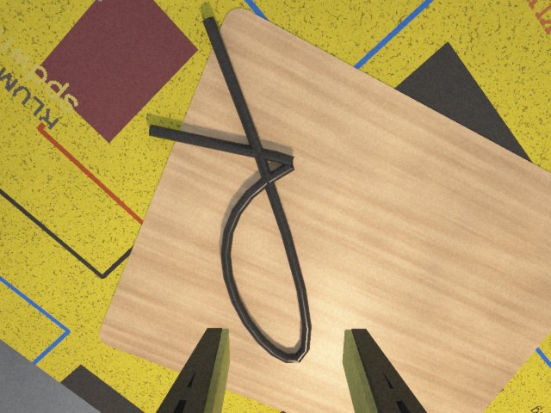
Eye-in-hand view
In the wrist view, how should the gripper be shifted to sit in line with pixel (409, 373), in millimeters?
right by 92 millimeters / down by 122 millimeters

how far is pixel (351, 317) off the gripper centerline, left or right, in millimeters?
right by 48 millimeters

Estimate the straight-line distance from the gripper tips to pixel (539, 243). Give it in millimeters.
206 millimeters

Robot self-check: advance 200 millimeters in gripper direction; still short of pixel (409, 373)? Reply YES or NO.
NO

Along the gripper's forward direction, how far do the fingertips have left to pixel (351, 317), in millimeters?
124 millimeters

